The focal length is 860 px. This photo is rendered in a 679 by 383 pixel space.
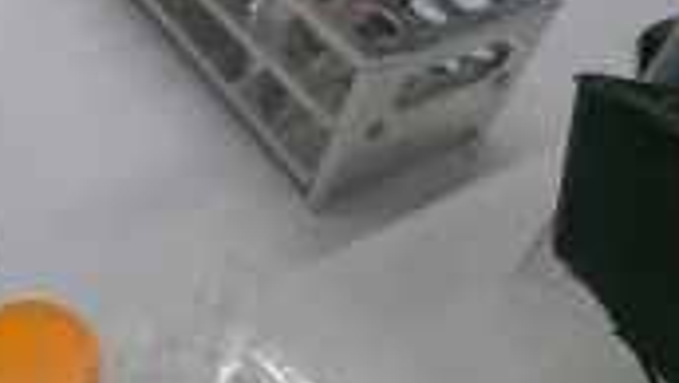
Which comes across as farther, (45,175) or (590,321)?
(590,321)

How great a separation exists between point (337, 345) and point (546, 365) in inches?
2.87

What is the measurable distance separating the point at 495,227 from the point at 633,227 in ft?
0.843

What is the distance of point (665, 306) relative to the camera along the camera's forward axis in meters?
0.092

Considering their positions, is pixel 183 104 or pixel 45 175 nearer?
pixel 45 175

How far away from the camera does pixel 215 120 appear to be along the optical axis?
34.7 centimetres

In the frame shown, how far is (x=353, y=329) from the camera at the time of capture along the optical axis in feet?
0.979

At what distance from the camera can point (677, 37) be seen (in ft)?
0.633

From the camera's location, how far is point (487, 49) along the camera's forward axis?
1.174 ft

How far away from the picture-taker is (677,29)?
193mm

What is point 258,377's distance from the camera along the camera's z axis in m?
0.193

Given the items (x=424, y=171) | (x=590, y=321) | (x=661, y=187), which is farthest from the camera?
(x=424, y=171)

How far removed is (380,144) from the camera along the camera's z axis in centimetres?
32.2

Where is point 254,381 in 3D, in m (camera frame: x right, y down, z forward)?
(-0.019, 0.041, 0.192)

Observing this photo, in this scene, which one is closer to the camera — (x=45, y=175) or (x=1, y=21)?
(x=45, y=175)

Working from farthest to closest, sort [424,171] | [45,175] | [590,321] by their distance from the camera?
[424,171] > [590,321] > [45,175]

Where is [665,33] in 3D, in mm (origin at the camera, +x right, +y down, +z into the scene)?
(72, -36, 206)

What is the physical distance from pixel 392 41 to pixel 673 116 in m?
0.204

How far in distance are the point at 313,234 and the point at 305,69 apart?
0.200 ft

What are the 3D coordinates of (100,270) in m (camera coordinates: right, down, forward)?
(-0.080, 0.027, 0.282)

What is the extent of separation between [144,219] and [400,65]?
0.104m

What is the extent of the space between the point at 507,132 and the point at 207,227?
153 mm

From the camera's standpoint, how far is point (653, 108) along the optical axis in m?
0.094
